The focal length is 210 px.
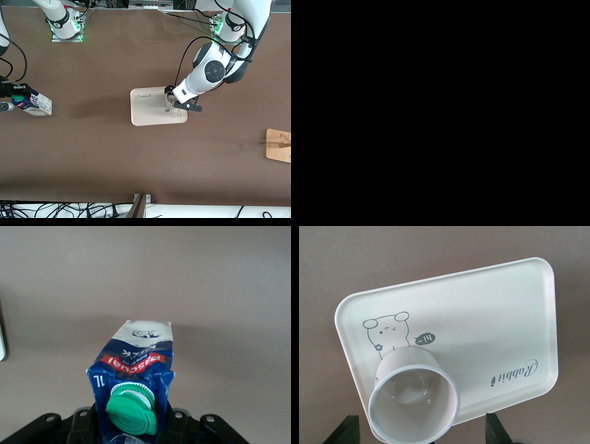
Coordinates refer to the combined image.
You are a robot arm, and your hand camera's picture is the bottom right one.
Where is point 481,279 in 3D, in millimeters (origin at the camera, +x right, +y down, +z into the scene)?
(52, -77, 299)

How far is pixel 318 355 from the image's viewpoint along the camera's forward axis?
0.867 feet

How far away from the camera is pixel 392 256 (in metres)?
0.264

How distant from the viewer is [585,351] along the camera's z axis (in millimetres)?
376

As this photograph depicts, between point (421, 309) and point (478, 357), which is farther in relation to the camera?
point (478, 357)

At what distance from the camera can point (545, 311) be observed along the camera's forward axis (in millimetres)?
337

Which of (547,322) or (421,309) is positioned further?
(547,322)

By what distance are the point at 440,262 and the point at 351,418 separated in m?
0.214

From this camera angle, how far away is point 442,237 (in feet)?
0.903

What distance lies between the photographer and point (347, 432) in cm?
12.8

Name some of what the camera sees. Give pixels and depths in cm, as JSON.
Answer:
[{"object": "cup", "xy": [413, 405], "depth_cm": 28.9}]

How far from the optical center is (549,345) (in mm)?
353

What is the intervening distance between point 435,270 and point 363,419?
229 millimetres

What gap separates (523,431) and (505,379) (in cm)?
11.3

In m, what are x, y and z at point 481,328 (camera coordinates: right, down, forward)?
(0.054, -0.010, 0.315)

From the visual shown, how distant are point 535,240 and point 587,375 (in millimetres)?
256

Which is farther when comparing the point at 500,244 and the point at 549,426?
the point at 549,426

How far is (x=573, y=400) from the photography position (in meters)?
0.393
